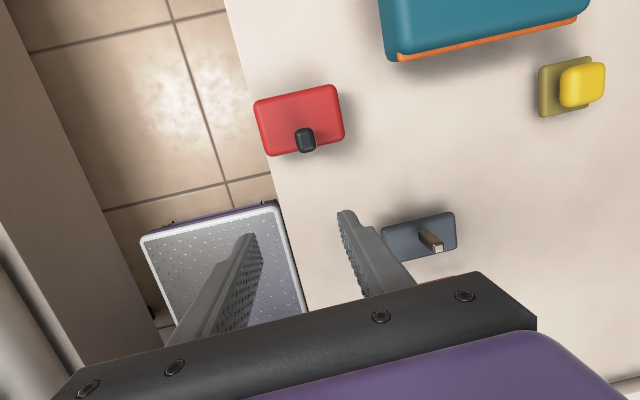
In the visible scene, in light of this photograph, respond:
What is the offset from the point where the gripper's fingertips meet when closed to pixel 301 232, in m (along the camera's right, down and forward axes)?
(-0.011, 0.018, 0.176)

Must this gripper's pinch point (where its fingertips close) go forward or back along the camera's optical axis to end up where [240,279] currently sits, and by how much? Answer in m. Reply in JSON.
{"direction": "back", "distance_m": 0.052}

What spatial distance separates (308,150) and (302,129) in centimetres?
1.9

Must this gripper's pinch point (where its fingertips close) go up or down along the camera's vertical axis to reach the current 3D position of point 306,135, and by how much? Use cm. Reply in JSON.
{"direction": "up", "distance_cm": 8.1}

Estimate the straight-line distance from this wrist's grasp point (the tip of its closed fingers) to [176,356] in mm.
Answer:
119

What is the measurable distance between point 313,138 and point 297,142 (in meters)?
0.01

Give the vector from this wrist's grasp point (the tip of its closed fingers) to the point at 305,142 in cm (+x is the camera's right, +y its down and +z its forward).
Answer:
(0.1, -7.6, 4.9)

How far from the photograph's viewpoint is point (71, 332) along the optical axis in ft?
2.42

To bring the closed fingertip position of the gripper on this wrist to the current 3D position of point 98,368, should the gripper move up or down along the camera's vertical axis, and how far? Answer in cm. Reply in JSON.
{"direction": "down", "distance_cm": 1.7}

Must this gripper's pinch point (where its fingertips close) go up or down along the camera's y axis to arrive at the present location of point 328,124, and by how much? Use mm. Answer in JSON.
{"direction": "up", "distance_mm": 105}

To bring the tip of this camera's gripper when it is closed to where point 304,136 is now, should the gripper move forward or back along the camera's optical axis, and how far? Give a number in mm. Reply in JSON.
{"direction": "forward", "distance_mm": 48}

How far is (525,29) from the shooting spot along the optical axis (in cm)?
25.2

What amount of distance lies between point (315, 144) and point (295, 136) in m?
0.02

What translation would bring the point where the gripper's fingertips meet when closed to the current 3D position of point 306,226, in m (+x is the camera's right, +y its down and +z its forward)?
(-0.004, 0.009, 0.174)

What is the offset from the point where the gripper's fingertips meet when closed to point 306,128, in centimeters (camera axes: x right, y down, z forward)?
(0.2, -8.8, 4.8)

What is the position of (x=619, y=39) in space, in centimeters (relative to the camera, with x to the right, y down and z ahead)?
(36.4, -19.5, 32.7)

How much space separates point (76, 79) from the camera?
0.98m

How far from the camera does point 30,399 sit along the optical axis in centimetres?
65.0

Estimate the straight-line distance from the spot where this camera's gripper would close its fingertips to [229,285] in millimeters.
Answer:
71

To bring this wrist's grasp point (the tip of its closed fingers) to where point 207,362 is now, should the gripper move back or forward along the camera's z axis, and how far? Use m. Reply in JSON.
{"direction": "back", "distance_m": 0.121}
